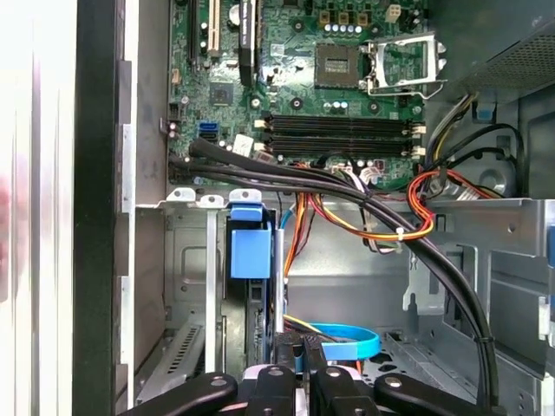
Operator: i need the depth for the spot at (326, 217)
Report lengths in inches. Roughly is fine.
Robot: 10 in
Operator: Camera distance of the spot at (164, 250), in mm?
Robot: 330 mm
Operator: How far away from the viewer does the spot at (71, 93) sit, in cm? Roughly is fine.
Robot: 33 cm
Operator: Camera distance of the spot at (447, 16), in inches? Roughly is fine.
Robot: 12 in
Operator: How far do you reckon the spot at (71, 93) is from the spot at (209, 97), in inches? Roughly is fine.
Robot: 5 in
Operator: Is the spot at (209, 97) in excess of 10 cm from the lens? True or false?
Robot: true
